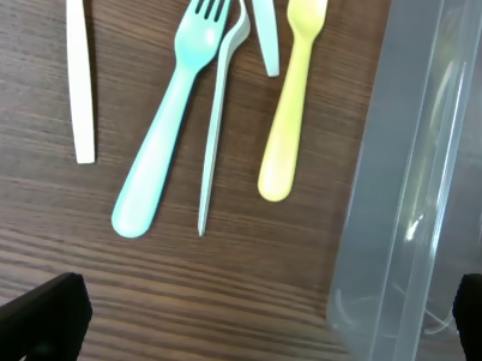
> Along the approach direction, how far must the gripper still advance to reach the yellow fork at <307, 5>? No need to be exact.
196 millimeters
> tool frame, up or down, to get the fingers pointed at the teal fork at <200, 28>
up
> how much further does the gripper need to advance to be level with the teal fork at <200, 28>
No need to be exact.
170 millimeters
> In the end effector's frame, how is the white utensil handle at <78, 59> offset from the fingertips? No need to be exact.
108 millimeters to the left, 25 millimeters up and 145 millimeters forward
